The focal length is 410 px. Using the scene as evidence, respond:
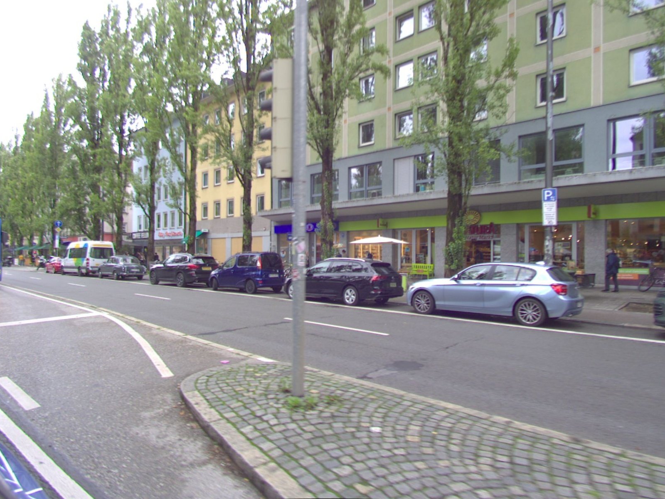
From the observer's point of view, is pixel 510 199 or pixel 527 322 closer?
pixel 527 322

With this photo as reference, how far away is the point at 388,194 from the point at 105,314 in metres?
18.4

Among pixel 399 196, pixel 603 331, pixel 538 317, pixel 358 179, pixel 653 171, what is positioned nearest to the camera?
pixel 603 331

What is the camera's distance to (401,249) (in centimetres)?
2486

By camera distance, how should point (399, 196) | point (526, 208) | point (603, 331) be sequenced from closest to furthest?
point (603, 331) → point (526, 208) → point (399, 196)

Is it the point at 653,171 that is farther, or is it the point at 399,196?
the point at 399,196

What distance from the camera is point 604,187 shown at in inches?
660

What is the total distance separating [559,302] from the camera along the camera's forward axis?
29.5ft

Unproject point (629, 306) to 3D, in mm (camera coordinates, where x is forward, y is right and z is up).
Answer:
(12907, 9188, -1700)

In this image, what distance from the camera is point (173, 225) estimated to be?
45164 millimetres

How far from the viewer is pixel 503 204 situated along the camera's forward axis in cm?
2054

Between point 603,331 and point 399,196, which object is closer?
point 603,331

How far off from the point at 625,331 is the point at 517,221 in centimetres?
1203

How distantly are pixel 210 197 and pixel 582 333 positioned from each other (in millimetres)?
36027

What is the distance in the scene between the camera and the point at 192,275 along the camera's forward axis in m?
19.5

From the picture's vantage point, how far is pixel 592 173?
17971mm

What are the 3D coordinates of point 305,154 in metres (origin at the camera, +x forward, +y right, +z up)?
(3.81, -0.25, 0.85)

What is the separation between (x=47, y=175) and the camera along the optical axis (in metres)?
52.6

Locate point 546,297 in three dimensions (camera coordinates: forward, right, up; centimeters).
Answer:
(910, 467, -102)

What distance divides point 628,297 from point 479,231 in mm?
7531

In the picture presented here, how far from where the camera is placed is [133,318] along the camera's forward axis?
9857 mm

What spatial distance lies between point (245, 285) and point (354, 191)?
1254 centimetres

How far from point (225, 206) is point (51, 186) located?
31684 mm
